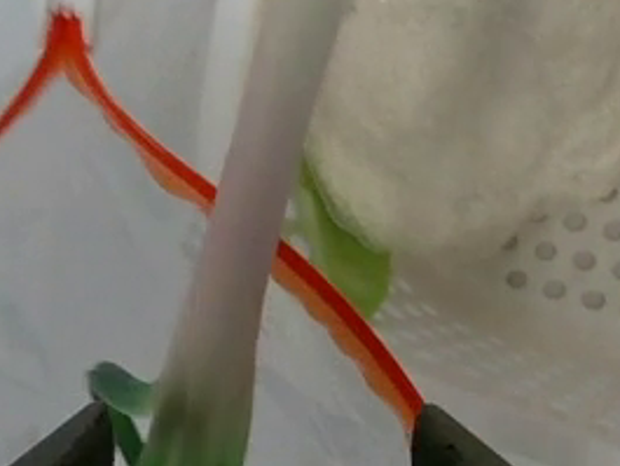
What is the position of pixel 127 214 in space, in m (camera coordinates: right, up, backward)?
(-0.074, 0.009, -0.366)

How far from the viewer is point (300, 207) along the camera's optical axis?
24.6 centimetres

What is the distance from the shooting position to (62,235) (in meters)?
0.377

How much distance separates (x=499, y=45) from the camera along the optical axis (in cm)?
21.1

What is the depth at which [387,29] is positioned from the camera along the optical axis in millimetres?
213

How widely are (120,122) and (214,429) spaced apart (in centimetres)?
23.4

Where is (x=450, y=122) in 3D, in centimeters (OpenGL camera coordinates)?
(3.2, 2.6, -21.5)

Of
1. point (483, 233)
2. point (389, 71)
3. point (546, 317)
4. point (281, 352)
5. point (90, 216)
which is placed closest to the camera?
point (389, 71)

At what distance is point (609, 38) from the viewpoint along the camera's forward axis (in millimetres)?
213

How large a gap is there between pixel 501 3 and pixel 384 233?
0.063m

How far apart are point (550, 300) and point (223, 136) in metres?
0.113

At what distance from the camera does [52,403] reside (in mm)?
364

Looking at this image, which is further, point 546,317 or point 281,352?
point 281,352

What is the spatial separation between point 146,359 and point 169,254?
1.66 inches

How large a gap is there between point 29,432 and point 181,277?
0.095 metres

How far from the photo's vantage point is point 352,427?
31.2 centimetres

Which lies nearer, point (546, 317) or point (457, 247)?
point (457, 247)

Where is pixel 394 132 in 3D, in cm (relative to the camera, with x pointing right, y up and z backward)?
(1.9, 2.4, -21.7)

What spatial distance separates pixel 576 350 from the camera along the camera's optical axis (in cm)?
27.3

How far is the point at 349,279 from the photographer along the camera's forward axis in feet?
0.801

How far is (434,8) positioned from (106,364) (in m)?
0.209

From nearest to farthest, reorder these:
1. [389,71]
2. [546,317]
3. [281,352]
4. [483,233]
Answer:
[389,71] → [483,233] → [546,317] → [281,352]

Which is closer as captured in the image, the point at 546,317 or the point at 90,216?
the point at 546,317
